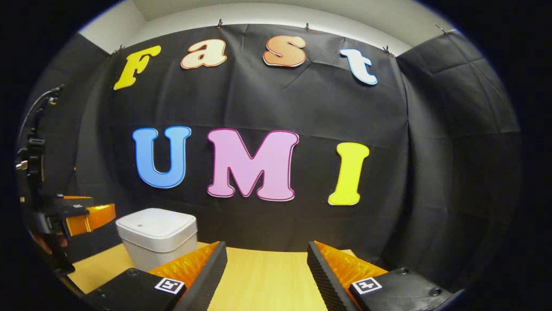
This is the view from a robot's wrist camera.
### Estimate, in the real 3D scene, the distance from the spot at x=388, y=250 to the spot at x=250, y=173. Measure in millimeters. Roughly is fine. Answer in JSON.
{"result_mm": 973}

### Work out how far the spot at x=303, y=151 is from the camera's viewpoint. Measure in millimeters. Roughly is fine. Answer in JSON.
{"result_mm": 684}

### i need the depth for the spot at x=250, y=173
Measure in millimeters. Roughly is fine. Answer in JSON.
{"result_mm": 671}

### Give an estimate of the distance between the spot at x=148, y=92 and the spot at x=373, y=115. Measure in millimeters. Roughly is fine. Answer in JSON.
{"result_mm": 1077}

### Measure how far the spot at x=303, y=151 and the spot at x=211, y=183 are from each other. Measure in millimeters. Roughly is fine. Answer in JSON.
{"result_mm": 408}

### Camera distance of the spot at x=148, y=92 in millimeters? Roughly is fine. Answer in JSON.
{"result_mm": 592}

